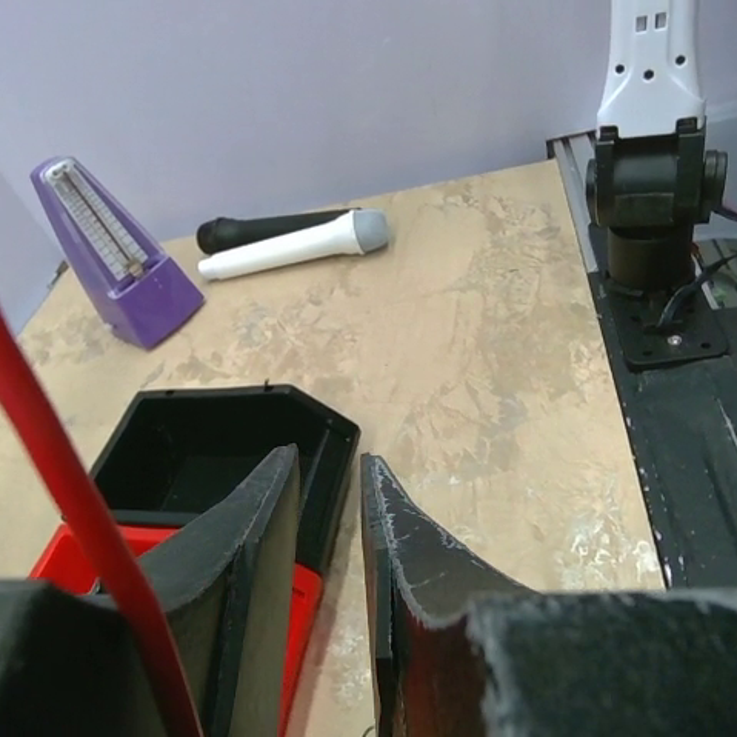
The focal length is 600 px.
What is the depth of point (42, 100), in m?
0.759
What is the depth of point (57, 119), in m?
0.774
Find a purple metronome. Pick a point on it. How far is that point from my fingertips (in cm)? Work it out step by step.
Where the fingertips would meet: pixel (327, 472), depth ≈ 14.8 cm
Purple metronome: pixel (140, 291), depth ≈ 63.9 cm
Forward = object depth − fingertip depth = 63.9 − 14.8 = 49.1 cm
Right of the fingertips ≈ -22.7 cm
Down from the fingertips ≈ -11.1 cm
Distance = √(forward² + right² + down²) = √(49.1² + (-22.7)² + (-11.1)²) = 55.2 cm
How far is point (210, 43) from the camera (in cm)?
68.8
